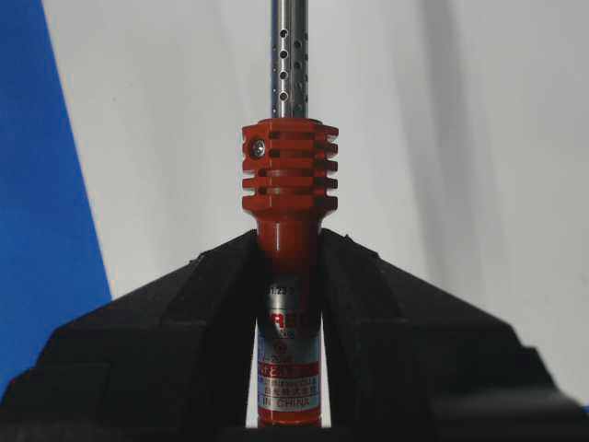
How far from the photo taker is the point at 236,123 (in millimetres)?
232

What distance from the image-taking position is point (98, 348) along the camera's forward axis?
0.251 ft

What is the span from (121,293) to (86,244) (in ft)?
0.086

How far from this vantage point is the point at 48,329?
260mm

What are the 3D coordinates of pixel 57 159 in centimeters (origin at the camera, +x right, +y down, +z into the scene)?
(-9.5, -2.8, 24.3)

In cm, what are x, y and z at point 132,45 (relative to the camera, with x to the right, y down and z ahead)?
(-6.0, -7.0, 22.8)

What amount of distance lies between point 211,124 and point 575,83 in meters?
0.141

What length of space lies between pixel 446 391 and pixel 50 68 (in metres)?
0.217

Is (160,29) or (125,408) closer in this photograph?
(125,408)

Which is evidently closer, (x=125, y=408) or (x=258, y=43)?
(x=125, y=408)

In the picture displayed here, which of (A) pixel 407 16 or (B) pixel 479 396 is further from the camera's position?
(A) pixel 407 16

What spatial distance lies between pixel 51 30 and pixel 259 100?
0.083m

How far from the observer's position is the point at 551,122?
23.1 cm

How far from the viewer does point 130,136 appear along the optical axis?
0.766 ft

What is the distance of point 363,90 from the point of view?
0.229 metres

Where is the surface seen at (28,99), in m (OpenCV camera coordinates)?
(-0.105, -0.052, 0.239)

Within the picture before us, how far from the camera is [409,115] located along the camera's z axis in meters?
0.231

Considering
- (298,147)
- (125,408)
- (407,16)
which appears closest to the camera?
(125,408)

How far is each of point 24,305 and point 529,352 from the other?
232 millimetres

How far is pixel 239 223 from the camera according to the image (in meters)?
0.238

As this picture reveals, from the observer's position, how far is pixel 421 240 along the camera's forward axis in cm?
23.8

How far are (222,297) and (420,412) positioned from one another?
0.039 m

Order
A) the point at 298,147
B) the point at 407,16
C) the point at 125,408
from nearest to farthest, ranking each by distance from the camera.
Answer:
the point at 125,408 < the point at 298,147 < the point at 407,16
